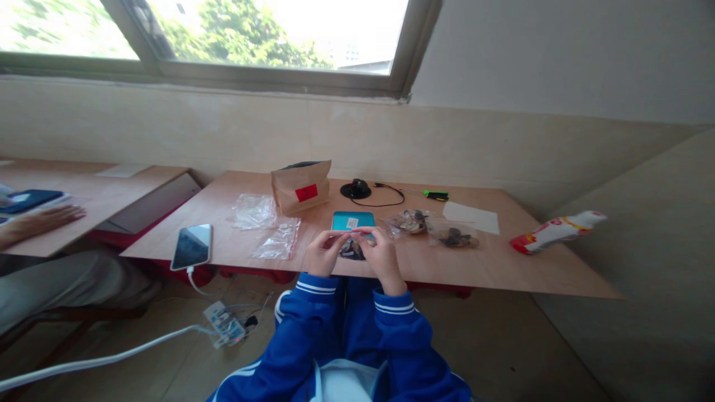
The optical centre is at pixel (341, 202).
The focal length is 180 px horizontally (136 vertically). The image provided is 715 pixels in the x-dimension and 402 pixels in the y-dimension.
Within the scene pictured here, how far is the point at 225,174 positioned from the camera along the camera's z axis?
783 mm

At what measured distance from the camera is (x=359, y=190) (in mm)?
702

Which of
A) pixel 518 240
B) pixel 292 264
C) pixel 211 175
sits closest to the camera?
pixel 292 264

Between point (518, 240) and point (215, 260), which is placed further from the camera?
point (518, 240)

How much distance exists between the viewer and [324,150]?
0.68 meters

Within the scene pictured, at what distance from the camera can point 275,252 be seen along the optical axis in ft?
1.55

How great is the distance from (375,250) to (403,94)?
1.921ft

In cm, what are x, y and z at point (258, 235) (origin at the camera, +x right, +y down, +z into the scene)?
(-24.0, 12.7, 51.7)

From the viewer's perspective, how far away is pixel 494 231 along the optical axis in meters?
0.56

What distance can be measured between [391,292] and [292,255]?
11.04 inches

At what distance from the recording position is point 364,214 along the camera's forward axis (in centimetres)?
57.6

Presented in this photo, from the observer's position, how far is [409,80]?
0.50m

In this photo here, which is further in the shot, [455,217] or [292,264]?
[455,217]

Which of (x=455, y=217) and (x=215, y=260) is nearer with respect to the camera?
(x=215, y=260)

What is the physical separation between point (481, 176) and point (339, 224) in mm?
633

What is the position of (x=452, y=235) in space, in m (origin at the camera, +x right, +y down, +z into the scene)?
(0.324, 0.126, 0.517)

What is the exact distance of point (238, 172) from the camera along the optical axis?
790 mm

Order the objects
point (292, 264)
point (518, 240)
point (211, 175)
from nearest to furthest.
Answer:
point (292, 264) < point (518, 240) < point (211, 175)

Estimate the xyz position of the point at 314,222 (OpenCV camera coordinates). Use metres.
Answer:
(-0.086, 0.085, 0.574)

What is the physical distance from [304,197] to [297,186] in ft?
0.23

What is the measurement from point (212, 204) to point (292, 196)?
311mm

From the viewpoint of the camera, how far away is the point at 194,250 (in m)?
0.46

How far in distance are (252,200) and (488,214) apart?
0.83 m
